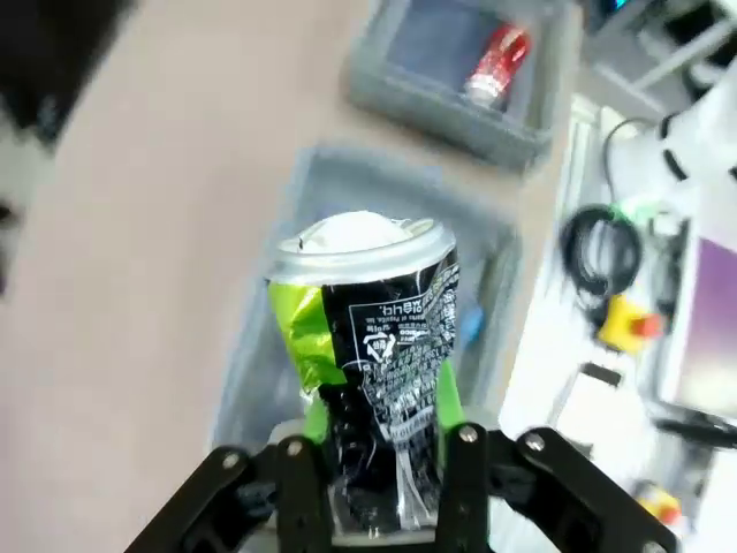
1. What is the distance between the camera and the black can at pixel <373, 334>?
About 110 millimetres
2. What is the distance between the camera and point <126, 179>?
About 402 millimetres
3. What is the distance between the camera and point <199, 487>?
About 90 millimetres
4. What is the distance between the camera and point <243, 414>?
About 347 millimetres
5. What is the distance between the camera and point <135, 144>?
About 407 millimetres
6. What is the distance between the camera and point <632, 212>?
About 604 millimetres
